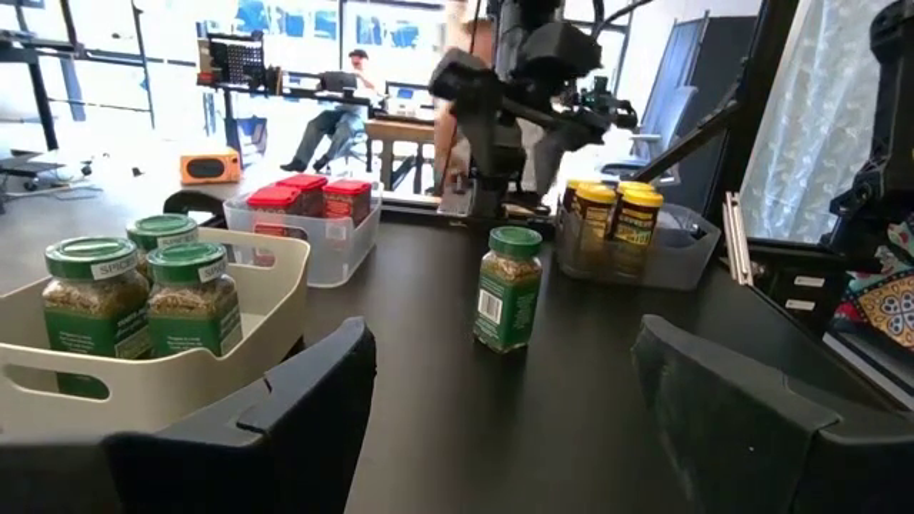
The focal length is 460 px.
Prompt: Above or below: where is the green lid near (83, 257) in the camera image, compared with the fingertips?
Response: above

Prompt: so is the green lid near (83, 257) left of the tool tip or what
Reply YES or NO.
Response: YES

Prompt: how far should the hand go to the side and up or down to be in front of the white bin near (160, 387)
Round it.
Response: left 7 inches, down 4 inches

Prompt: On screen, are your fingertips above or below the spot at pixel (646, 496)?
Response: above

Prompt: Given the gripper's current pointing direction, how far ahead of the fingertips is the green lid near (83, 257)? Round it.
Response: 7 inches

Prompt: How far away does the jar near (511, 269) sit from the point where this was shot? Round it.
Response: 16 inches

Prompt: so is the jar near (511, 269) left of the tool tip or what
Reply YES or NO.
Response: NO

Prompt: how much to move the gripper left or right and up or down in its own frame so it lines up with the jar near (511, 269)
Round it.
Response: right 1 inch, down 3 inches

